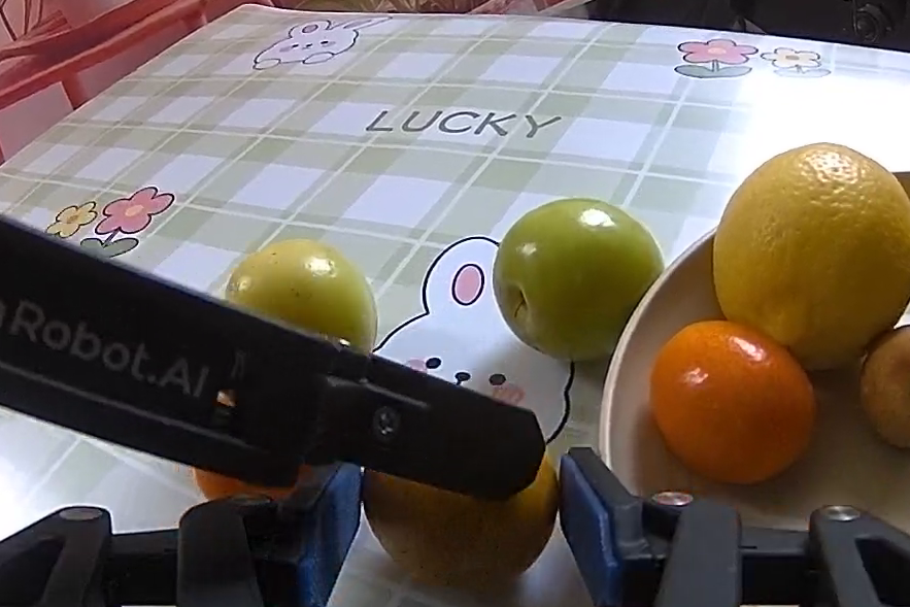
- A gripper sweeps horizontally across the image from the right edge to the left edge. Which does it pass first, the green apple at (576, 265) or the orange fruit at (731, 400)?
= the orange fruit
- Turn the photo upside down with a half-turn. Is the green apple at (576, 265) then to the right or left of the yellow-green fruit at (817, 246)?
= right
- To drag a selection box from the center of the orange fruit at (731, 400) to the center of the yellow-green fruit at (817, 246) in top-origin pixel coordinates, would the y displacement be positive or negative?
= negative
- If the image were cropped to keep only x >= width / 2, would the orange fruit at (731, 400) be cut out?
= no
